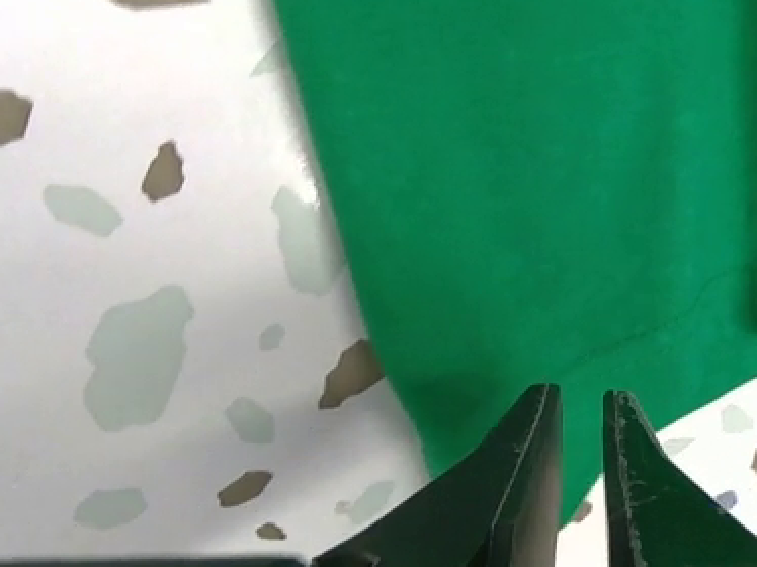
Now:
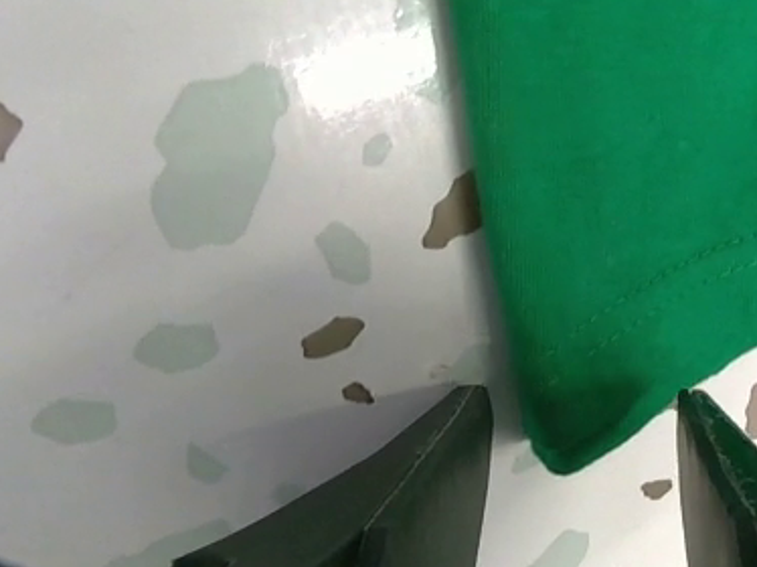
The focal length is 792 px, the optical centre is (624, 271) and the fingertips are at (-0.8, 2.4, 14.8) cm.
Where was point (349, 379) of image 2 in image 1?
[262, 521]
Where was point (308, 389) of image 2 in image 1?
[227, 532]
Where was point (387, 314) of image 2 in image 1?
[292, 465]
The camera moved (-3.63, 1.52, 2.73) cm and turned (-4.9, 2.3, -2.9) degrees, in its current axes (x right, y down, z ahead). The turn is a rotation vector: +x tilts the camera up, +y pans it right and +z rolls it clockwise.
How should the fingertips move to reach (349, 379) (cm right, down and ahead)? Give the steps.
In image 1: (262, 521)
Lens distortion: small
Without the rotation = (262, 521) rotated by (4.9, -2.3, 2.9) degrees = (221, 433)
Disparity in x = 221 − 349 = -128 px
Pixels from centre = 221 − 624 = -403 px
Depth = (focal length × move right − pixels from centre × move ahead) ÷ disparity = (792 × (-3.63) − (-403) × 2.73) ÷ (-128) = (-2874.96 − (-1100.19)) ÷ (-128) = -1774.77 ÷ (-128) = 13.9 cm
Right of the camera = (x − centre x) × depth ÷ focal length = (349 − 624) × 13.9 ÷ 792 = -4.8 cm
Down from the camera = (y − centre y) × depth ÷ focal length = (379 − 271) × 13.9 ÷ 792 = 1.9 cm
Offset = (right, down, depth) − fingertips = (-4.8, 1.9, 13.9) − (-0.8, 2.4, 14.8) = (-4.0, -0.5, -0.9) cm
If I closed now, would that point be between the fingertips? maybe
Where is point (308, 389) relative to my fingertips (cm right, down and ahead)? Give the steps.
In image 1: (227, 532)
Lens distortion: small
Without the rotation = (227, 532) rotated by (4.9, -2.3, 2.9) degrees = (185, 443)
Disparity in x = 185 − 308 = -123 px
Pixels from centre = 185 − 624 = -439 px
Depth = (focal length × move right − pixels from centre × move ahead) ÷ disparity = (792 × (-3.63) − (-439) × 2.73) ÷ (-123) = (-2874.96 − (-1198.47)) ÷ (-123) = -1676.49 ÷ (-123) = 13.6 cm
Right of the camera = (x − centre x) × depth ÷ focal length = (308 − 624) × 13.6 ÷ 792 = -5.4 cm
Down from the camera = (y − centre y) × depth ÷ focal length = (389 − 271) × 13.6 ÷ 792 = 2.0 cm
Offset = (right, down, depth) − fingertips = (-5.4, 2.0, 13.6) − (-0.8, 2.4, 14.8) = (-4.6, -0.4, -1.2) cm
If I closed now, would that point be between the fingertips? maybe
